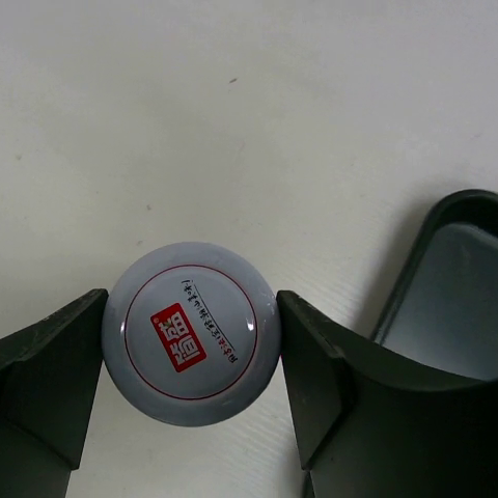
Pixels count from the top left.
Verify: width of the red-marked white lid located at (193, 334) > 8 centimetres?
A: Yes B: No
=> B
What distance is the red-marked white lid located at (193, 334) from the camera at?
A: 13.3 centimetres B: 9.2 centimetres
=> A
